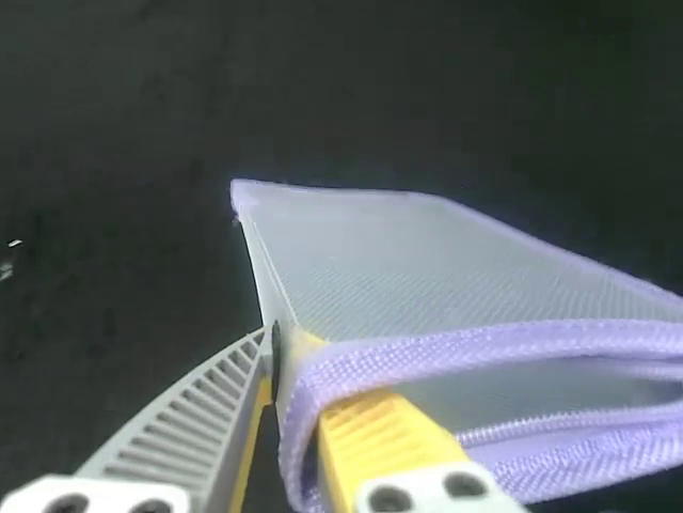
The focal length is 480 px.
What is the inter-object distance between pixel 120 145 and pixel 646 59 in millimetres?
351

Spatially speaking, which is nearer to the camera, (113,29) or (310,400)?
(310,400)

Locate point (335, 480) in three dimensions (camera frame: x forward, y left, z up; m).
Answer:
(0.079, -0.001, -0.037)

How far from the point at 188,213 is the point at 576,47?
0.909ft

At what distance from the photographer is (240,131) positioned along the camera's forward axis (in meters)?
0.30

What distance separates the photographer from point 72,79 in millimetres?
299

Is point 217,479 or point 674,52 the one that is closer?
point 217,479

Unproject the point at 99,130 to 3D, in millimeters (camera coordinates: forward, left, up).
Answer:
(298, 140, 73)

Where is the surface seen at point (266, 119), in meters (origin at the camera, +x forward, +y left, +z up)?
(0.306, 0.040, 0.082)

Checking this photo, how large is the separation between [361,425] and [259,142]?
24.1cm

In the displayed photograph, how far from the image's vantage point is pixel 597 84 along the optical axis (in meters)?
0.33

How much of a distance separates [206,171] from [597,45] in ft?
0.89

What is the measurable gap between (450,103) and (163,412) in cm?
27.8

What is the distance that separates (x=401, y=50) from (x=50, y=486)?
0.31m

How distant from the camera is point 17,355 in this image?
283 mm

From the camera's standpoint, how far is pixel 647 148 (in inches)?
12.73

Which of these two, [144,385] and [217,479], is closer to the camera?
[217,479]

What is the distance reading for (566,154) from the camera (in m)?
0.32

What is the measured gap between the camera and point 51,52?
0.30 m

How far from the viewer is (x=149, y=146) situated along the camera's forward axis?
29.9 cm

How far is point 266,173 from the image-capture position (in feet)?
0.99
